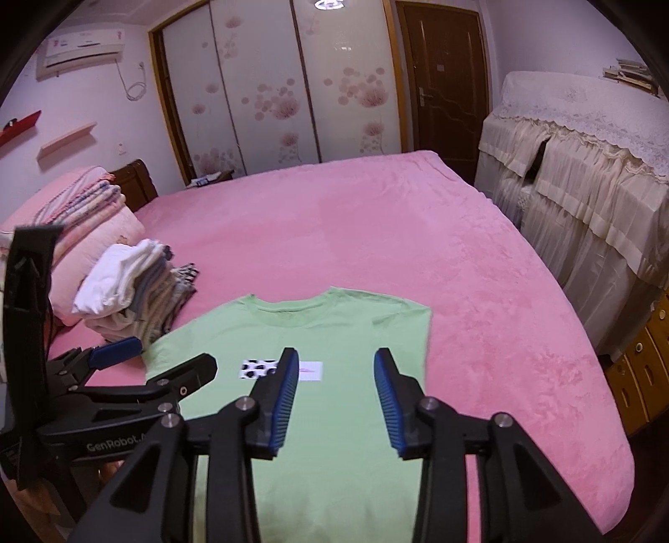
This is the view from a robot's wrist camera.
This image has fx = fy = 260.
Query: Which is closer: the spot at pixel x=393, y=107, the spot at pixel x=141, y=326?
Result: The spot at pixel x=141, y=326.
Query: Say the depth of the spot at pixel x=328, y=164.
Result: 1.338 m.
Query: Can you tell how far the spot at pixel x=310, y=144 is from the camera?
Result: 1.884 m.
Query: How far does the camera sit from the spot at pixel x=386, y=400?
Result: 0.087 m.
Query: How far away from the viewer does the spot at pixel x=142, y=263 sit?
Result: 0.416 m.
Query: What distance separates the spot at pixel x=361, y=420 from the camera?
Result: 0.310 m.
